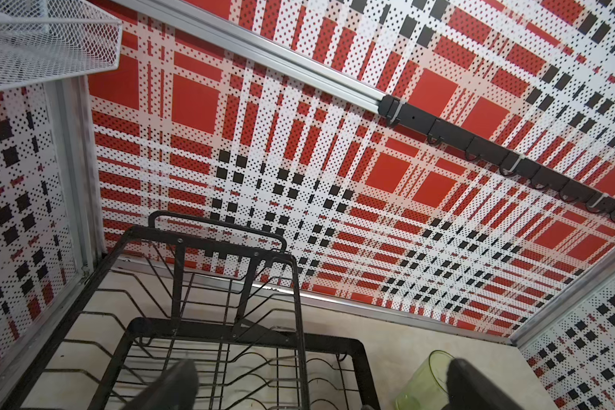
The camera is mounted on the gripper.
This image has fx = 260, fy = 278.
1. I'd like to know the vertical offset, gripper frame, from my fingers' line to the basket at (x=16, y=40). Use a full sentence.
In the wrist view, the vertical jog that puts the tool tip in line with the basket at (x=16, y=40) is 12.3 cm up.
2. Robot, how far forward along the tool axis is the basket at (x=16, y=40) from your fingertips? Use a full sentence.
The approach depth from the fingertips to the basket at (x=16, y=40) is about 24.1 cm.
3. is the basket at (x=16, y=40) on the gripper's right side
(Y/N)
N
